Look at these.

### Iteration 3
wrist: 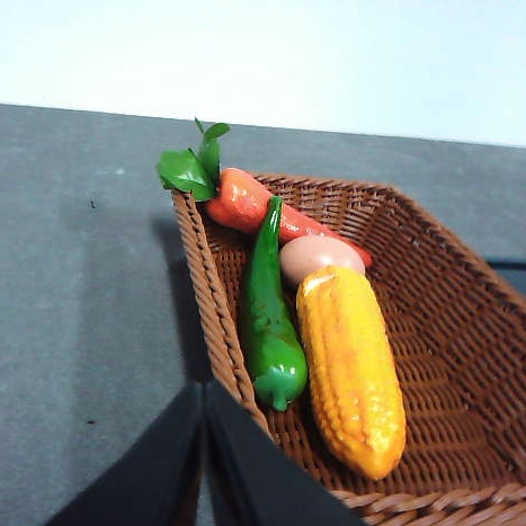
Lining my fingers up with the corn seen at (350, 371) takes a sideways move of 6.9 cm to the right.

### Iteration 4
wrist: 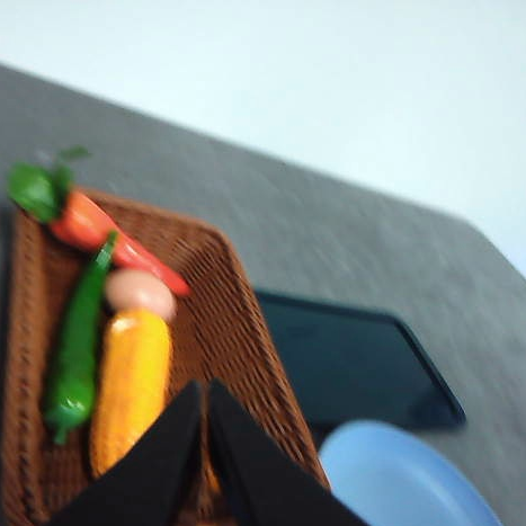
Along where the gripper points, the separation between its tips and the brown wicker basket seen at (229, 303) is 30.8 cm.

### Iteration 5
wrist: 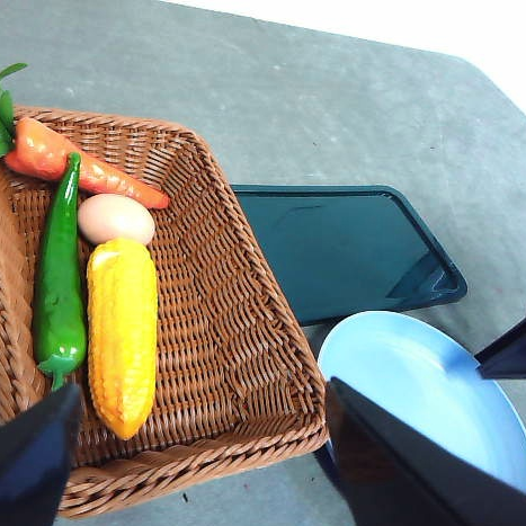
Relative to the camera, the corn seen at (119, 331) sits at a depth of 31.8 cm.
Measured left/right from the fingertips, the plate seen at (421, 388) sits 19.2 cm to the right.

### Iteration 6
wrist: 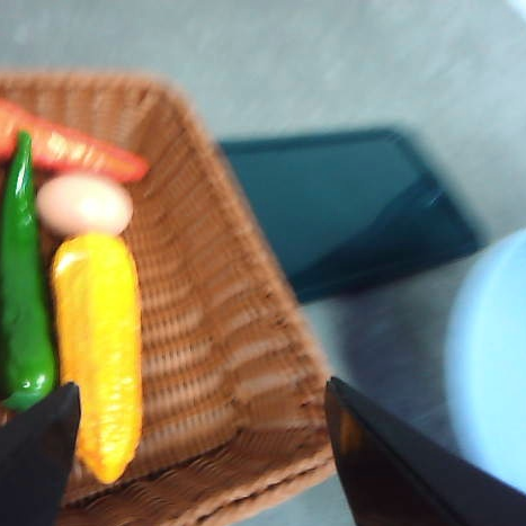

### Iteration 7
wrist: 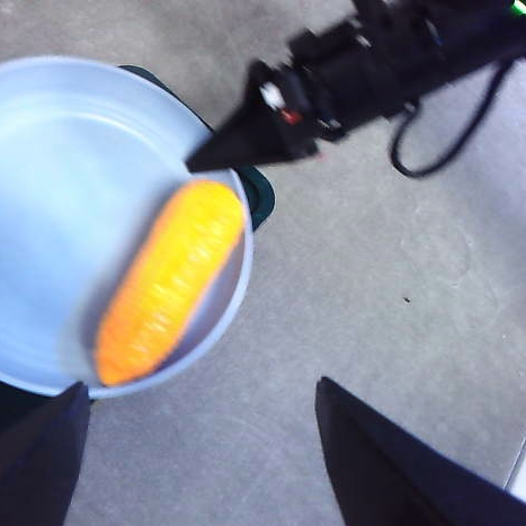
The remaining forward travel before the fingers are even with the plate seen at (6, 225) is 18.1 cm.
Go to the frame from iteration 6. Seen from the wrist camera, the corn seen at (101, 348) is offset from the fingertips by 5.6 cm to the left.
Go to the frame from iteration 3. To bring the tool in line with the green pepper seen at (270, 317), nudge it right.
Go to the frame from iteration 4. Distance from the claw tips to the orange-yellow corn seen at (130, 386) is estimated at 21.3 cm.
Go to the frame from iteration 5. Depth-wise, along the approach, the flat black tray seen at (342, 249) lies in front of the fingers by 40.6 cm.
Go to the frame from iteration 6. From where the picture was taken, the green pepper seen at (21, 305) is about 28.5 cm away.
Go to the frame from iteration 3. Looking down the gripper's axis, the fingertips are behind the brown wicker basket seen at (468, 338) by 18.0 cm.
